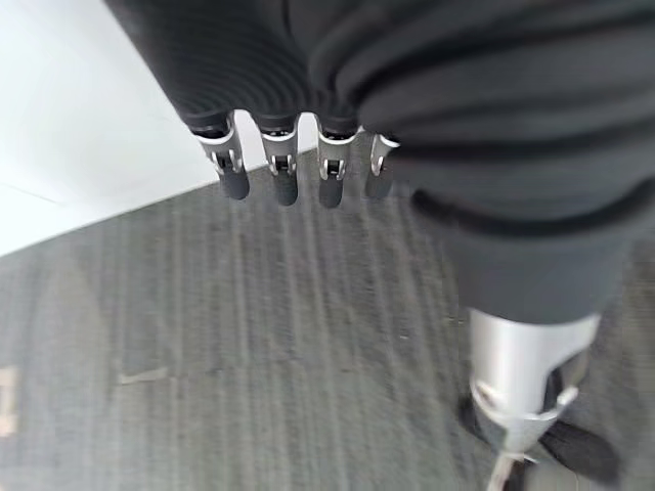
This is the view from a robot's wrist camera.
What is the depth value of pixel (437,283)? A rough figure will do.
19 in
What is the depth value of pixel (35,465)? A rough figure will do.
25 in
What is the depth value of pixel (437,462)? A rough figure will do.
17 in
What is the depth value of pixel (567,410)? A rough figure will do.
17 in
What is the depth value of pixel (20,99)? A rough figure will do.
18 in
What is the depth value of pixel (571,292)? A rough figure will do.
3 in
